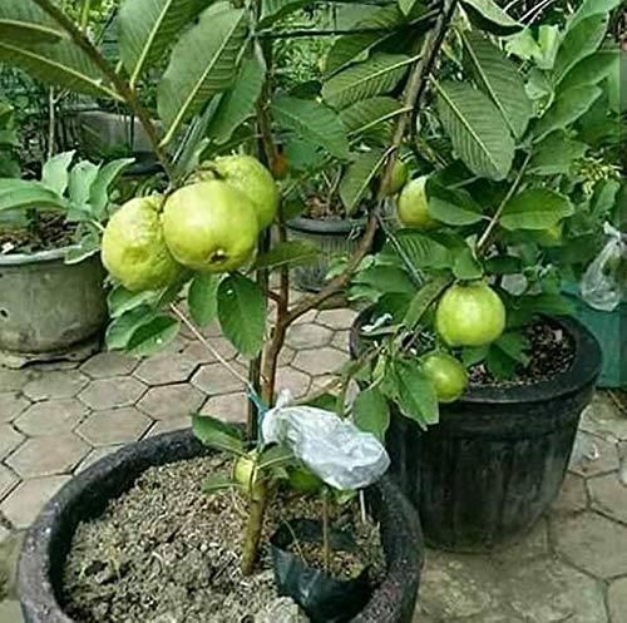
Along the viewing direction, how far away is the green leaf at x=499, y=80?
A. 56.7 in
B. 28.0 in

A. 56.7 in

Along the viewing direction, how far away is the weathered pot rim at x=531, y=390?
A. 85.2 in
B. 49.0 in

A. 85.2 in

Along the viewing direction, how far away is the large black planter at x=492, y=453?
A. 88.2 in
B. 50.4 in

A. 88.2 in

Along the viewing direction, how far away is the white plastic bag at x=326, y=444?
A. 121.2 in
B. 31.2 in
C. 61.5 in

C. 61.5 in

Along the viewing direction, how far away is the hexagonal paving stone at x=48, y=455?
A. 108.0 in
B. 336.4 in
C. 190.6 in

A. 108.0 in

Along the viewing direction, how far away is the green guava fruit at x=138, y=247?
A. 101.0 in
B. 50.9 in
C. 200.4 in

B. 50.9 in

